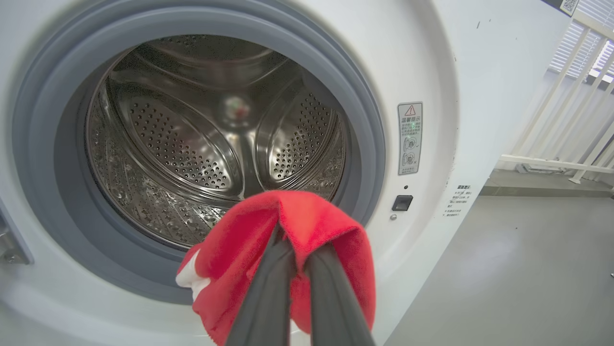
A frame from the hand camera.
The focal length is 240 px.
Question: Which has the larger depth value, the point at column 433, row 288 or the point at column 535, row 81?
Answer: The point at column 433, row 288

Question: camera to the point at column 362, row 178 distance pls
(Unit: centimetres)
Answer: Approx. 25.7cm

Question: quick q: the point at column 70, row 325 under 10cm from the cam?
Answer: No

